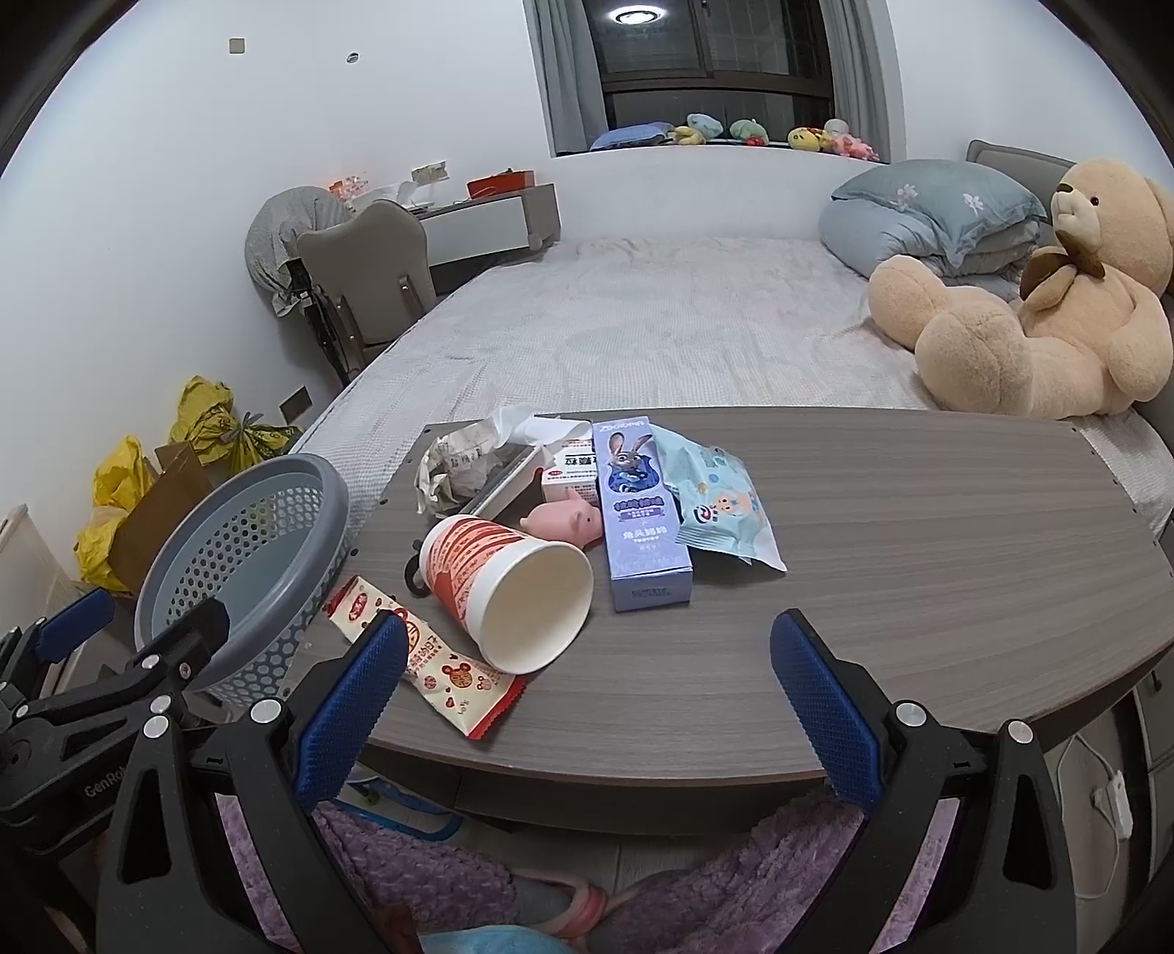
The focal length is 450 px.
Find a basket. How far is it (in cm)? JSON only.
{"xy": [263, 544], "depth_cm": 42.7}
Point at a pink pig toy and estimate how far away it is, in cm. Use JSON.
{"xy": [572, 521], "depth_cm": 27.7}
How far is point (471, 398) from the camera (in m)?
0.676
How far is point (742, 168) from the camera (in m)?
1.327
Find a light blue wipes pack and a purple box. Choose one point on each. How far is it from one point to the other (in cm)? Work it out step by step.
Light blue wipes pack: at (723, 518), depth ≈ 24.0 cm
Purple box: at (650, 564), depth ≈ 23.6 cm
Gap in the image plane ≈ 4.8 cm
Depth gap = 24.0 − 23.6 = 0.4 cm
Straight-line distance = √(gap in the image plane² + depth gap²) = √(4.8² + 0.4²) = 4.8 cm
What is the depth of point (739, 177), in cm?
135.4
